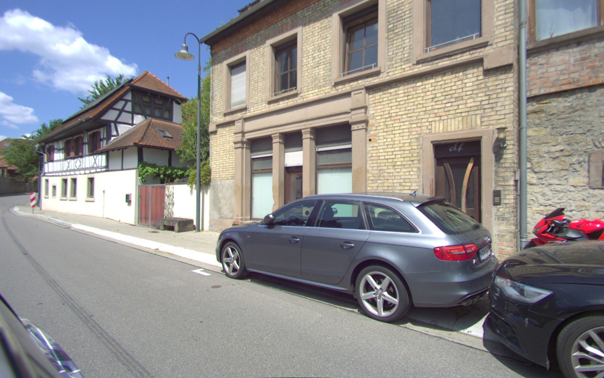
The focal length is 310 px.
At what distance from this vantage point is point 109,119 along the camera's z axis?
702 inches

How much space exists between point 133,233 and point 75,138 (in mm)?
13536

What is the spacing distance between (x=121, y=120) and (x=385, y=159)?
17.0 metres

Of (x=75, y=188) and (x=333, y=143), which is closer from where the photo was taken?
(x=333, y=143)

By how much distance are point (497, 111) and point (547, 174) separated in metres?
1.40

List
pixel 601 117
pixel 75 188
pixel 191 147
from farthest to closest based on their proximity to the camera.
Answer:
pixel 75 188
pixel 191 147
pixel 601 117

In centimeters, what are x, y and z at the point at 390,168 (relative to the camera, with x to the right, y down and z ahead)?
(209, -42, 703)

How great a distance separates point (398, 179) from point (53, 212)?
24980 millimetres

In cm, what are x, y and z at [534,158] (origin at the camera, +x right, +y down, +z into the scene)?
(432, -51, 572)

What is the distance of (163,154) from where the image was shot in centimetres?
1644

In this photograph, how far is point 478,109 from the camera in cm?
585

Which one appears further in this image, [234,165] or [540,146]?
[234,165]

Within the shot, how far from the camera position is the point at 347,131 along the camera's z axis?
26.6ft

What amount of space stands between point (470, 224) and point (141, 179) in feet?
49.7

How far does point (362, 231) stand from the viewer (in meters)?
4.83

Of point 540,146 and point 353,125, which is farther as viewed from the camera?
point 353,125

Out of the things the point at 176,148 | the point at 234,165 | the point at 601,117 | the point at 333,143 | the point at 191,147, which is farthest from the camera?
the point at 176,148

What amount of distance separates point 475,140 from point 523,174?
1.00 m

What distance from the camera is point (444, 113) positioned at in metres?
6.26

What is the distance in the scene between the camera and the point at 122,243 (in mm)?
9782

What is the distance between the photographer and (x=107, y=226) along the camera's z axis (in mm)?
14915

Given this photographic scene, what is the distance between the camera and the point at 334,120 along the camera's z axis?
26.5 feet

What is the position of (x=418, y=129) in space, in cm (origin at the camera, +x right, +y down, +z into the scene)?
(255, -118, 660)
